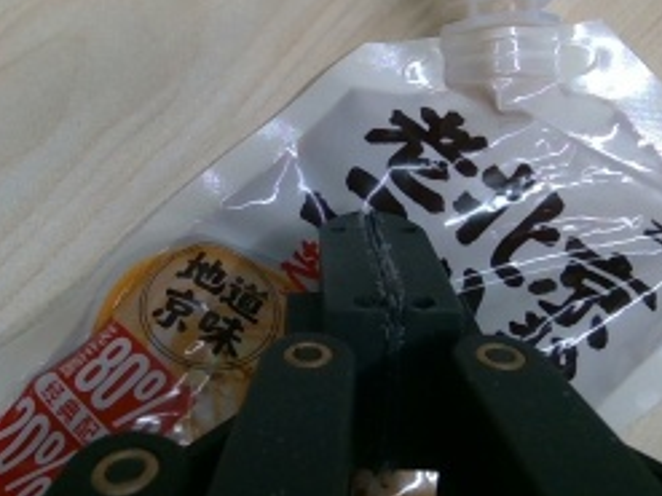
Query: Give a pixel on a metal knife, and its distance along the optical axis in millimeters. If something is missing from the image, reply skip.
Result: skip
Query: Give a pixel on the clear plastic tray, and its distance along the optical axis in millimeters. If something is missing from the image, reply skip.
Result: skip
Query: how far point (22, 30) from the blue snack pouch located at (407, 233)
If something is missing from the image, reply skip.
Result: skip
